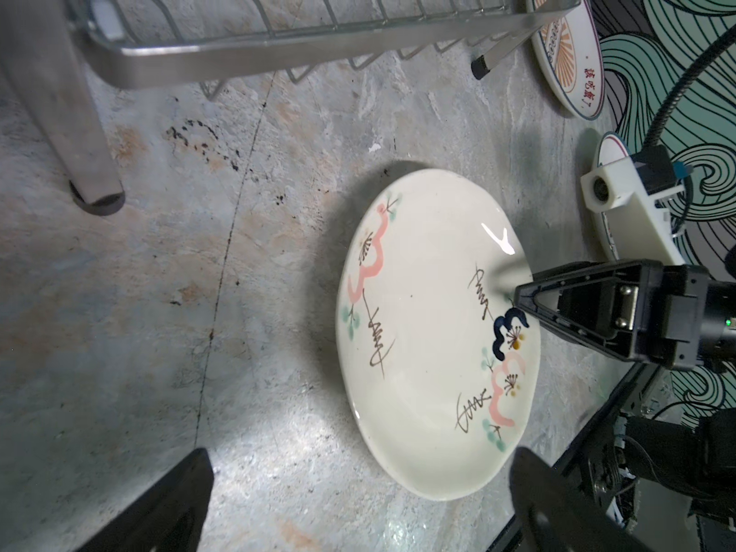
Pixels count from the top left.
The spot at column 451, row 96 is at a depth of 26.7 centimeters.
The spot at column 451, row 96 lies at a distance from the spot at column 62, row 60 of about 26.4 centimeters.
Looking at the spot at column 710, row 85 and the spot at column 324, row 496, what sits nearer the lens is the spot at column 324, row 496.
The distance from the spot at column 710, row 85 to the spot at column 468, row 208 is 56.5 centimeters.
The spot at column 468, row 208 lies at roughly 23.4 centimeters from the camera.
